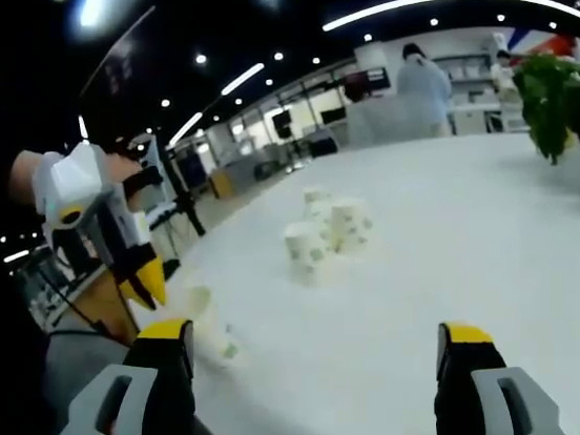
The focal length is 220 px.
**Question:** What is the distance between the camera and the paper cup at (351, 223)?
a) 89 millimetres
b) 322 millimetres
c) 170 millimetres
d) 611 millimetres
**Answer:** b

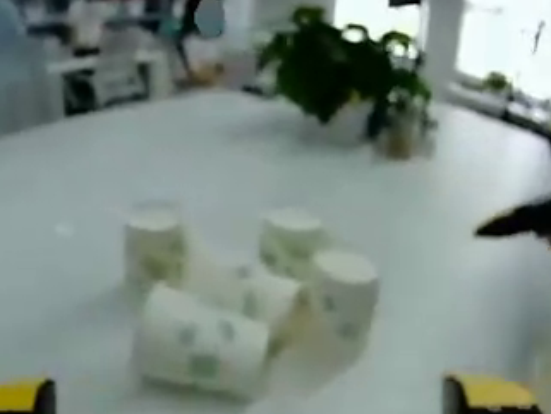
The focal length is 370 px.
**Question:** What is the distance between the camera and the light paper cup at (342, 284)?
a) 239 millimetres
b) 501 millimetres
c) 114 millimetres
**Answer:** a

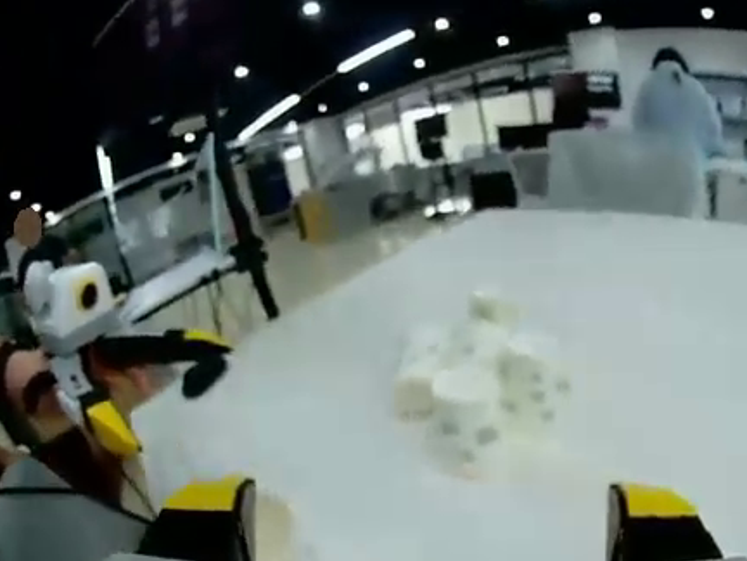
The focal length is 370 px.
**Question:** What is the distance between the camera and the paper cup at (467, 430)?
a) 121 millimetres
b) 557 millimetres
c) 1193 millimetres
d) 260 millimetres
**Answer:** d

